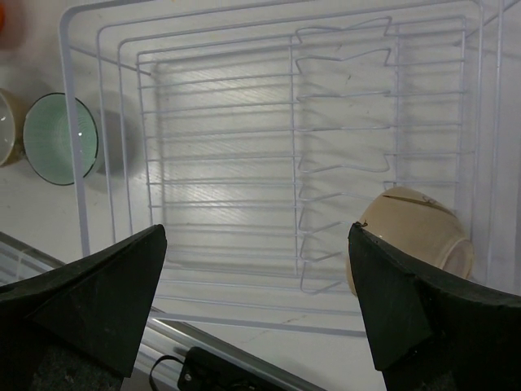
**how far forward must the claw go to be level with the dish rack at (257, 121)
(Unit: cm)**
23.3

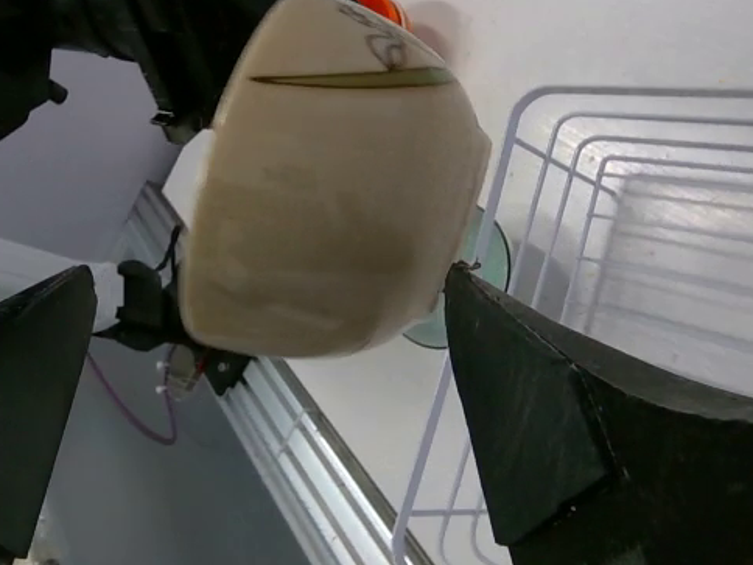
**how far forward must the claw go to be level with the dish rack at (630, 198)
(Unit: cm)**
19.4

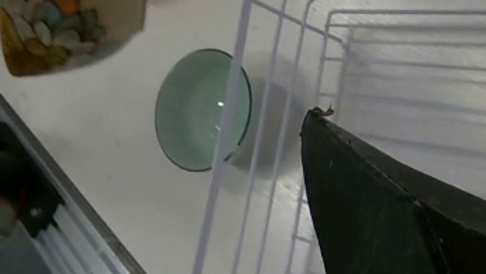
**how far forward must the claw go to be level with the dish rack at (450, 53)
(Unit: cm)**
18.7

